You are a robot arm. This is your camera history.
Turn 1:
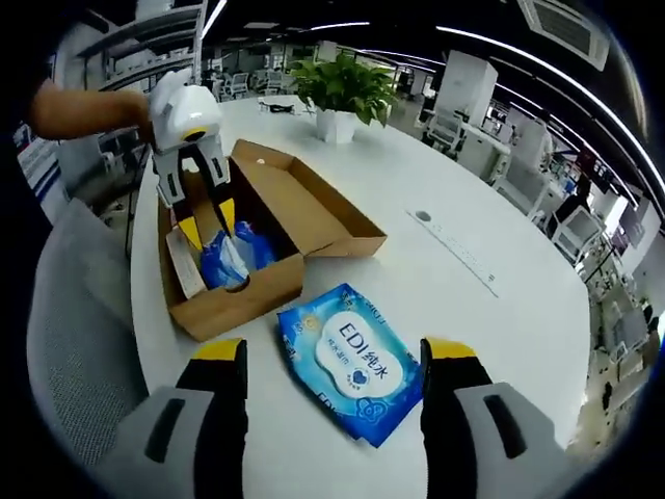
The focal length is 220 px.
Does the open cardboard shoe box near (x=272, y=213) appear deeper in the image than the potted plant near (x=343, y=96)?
no
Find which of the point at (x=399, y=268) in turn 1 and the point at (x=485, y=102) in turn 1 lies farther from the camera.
the point at (x=485, y=102) in turn 1
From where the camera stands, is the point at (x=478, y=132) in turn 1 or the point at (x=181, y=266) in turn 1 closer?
the point at (x=181, y=266) in turn 1
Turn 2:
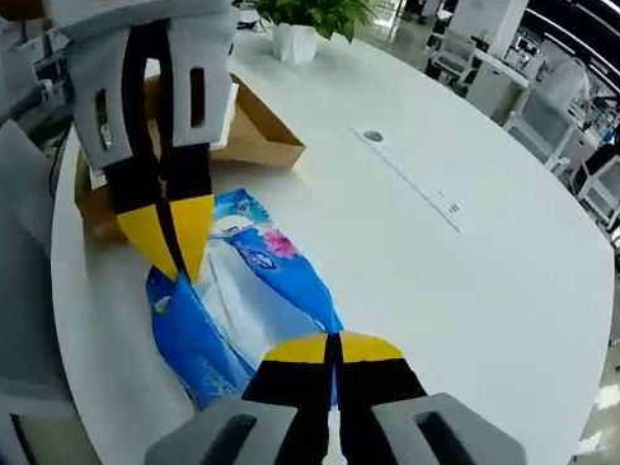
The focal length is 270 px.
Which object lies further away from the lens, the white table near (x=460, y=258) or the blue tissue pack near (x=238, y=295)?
the white table
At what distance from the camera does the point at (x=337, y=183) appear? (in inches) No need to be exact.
16 inches
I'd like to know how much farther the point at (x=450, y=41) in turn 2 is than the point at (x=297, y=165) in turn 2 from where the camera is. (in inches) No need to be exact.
72 inches
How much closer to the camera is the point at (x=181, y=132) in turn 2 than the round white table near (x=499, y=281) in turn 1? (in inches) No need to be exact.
11 inches
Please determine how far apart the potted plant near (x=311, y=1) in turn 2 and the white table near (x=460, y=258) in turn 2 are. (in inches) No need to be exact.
28 inches
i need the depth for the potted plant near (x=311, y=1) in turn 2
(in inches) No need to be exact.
21 inches
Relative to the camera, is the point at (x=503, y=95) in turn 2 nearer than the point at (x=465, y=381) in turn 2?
no
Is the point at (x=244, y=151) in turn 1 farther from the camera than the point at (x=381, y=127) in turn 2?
no
